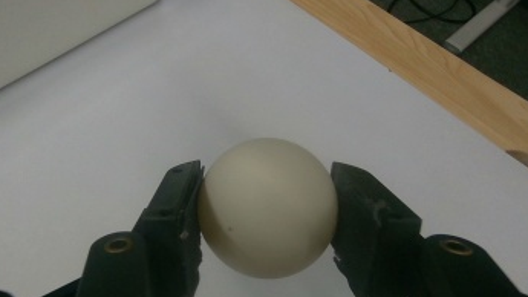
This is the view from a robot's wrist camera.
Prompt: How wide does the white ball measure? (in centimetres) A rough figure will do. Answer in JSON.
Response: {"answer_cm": 4}

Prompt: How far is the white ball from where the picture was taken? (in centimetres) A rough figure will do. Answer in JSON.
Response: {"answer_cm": 9}

